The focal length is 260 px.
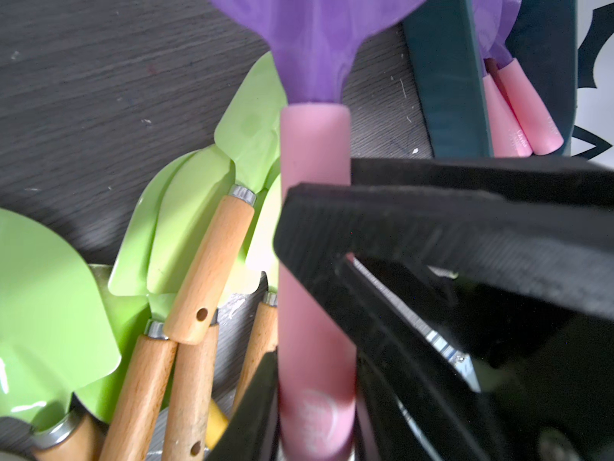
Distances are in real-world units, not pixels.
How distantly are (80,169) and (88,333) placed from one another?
0.258 ft

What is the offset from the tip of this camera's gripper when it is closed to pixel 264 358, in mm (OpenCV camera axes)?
(-16, -7, -8)

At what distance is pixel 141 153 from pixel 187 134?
2.7 cm

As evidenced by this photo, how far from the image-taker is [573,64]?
242 mm

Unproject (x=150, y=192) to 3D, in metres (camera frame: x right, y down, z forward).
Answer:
(-0.084, -0.019, 0.140)

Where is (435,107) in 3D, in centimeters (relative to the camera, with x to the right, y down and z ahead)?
(11.2, -10.1, 21.9)

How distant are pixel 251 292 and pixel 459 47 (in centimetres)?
21.6

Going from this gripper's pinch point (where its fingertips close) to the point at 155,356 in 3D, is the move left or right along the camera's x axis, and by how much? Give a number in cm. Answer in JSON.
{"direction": "left", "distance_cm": 8.7}

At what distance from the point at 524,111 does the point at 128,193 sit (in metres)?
0.345

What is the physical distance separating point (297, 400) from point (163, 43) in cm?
17.1

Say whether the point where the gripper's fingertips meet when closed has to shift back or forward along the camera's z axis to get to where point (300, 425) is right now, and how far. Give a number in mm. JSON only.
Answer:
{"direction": "back", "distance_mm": 29}

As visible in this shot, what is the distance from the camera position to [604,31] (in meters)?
0.397

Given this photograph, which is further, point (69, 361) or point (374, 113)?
point (374, 113)

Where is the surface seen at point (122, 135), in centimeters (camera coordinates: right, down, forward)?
(-9.9, -4.8, 13.9)

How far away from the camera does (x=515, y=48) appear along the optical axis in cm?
26.4

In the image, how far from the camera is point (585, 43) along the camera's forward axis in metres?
0.420

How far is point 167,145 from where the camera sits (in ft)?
0.490

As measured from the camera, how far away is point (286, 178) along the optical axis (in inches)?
2.45

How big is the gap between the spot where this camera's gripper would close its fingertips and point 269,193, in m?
0.106

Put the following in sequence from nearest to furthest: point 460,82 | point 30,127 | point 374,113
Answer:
point 30,127 → point 460,82 → point 374,113

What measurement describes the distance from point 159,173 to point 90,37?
6.6cm

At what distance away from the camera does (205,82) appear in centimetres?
15.2

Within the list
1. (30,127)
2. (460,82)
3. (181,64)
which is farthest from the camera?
(460,82)

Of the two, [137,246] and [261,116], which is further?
[261,116]

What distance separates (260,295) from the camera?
7.83 inches

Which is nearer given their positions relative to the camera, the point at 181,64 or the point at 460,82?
the point at 181,64

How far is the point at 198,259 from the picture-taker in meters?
0.145
